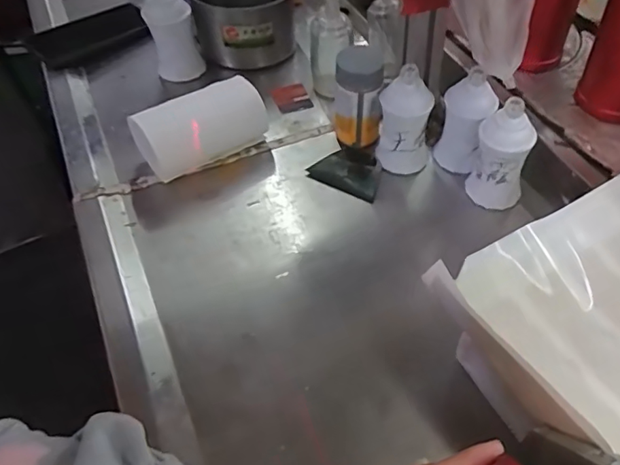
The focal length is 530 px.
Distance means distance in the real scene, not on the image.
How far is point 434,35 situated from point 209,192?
300 mm

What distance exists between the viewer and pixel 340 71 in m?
0.555

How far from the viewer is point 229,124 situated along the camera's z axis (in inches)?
24.00

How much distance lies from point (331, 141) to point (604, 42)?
0.332m

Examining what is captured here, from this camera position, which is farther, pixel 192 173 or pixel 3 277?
pixel 3 277

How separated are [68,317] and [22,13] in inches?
24.33

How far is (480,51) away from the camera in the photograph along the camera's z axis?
0.446 m

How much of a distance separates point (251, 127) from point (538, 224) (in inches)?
13.43

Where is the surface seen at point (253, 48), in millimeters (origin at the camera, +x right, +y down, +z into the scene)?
(-69, -240, 694)

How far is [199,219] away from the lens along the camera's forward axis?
565 millimetres

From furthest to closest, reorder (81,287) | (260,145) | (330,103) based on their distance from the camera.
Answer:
(81,287), (330,103), (260,145)

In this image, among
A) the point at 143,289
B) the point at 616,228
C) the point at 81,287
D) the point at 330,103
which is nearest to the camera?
the point at 616,228

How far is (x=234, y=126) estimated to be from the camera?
0.611 meters

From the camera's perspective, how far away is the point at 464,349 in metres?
0.423

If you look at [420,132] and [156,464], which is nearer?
[156,464]

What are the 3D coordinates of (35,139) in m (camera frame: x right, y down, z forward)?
(-0.777, -0.272, 1.644)

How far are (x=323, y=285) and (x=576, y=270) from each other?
227 mm

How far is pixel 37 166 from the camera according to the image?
5.122 feet

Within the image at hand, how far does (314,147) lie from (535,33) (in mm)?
307

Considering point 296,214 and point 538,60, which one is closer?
point 296,214

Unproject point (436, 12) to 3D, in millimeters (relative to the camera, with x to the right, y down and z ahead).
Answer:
(136, -236, 542)

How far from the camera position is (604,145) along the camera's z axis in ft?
1.803

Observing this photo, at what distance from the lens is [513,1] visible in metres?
0.394
